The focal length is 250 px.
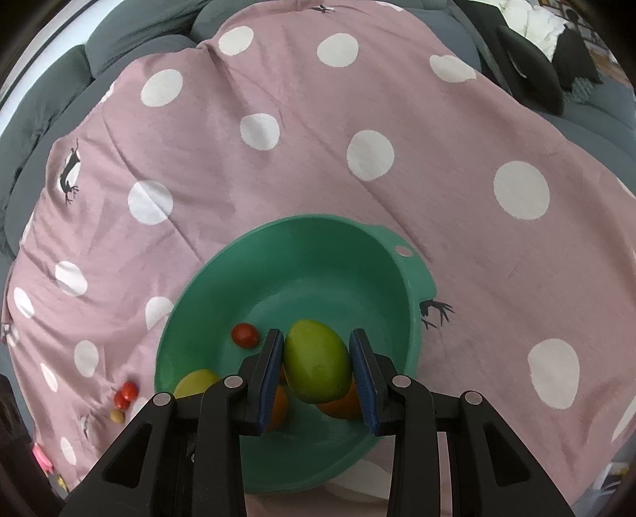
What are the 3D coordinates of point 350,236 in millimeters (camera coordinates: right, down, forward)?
(24, -26, 176)

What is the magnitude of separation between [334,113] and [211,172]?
7.57 inches

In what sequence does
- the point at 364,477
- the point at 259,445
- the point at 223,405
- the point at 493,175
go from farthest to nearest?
the point at 493,175 > the point at 259,445 > the point at 364,477 > the point at 223,405

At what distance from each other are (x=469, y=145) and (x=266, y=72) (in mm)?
306

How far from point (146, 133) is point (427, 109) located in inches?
14.53

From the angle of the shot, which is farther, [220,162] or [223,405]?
[220,162]

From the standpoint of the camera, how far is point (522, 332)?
153 millimetres

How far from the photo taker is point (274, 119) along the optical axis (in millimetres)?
320

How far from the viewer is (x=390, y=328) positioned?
17.1 centimetres

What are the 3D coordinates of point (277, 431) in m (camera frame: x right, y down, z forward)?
(-0.032, 0.127, 0.163)

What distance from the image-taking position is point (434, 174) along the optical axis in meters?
0.241

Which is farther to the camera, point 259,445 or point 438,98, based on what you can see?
point 438,98

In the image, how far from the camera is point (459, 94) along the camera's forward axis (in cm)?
20.3

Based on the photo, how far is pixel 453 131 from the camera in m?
0.220

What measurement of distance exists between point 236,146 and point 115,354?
39.0cm

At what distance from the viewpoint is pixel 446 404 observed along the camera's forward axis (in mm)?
71

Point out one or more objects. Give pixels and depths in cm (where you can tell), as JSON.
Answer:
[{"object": "grey sofa", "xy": [119, 44]}, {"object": "green bowl", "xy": [410, 286], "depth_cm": 12.0}, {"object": "red tomato", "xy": [245, 335], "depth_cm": 22.1}, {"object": "green mango", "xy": [318, 358], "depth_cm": 10.3}]

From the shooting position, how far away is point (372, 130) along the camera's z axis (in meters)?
0.269
